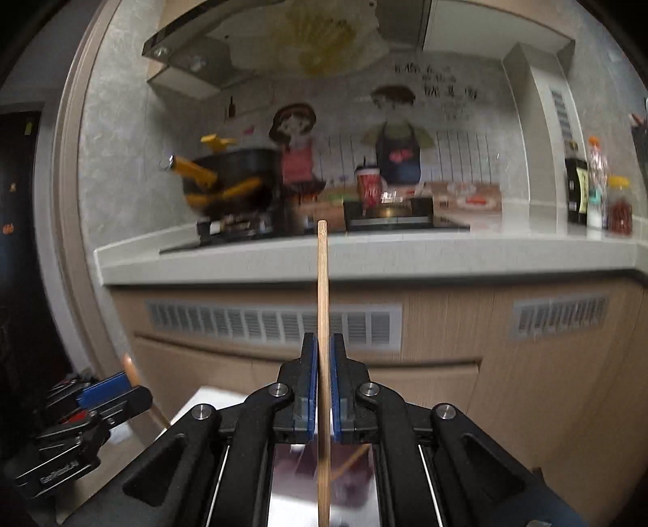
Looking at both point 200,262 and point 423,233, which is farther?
point 200,262

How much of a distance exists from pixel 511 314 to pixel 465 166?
0.655 metres

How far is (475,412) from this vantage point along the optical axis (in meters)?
0.381

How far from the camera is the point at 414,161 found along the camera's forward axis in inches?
30.77

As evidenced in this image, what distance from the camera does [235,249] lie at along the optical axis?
0.376 m

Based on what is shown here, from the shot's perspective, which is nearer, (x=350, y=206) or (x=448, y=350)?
(x=448, y=350)

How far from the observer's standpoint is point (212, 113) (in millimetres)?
893

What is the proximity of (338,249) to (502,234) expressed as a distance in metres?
0.234

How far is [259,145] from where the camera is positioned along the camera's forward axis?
2.935ft

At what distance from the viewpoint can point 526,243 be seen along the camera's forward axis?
0.262 meters

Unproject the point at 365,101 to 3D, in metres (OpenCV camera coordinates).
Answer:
(0.161, -0.644, 0.751)

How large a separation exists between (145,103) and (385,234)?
3.224 feet

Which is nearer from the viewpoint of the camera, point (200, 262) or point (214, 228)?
point (200, 262)

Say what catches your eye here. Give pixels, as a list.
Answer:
- single wooden chopstick (322, 292)

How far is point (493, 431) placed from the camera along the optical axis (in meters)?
0.385

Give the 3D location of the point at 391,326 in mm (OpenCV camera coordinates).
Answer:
(109, 81, 375)

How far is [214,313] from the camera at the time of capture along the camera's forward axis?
1.501ft

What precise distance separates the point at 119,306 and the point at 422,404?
836 mm
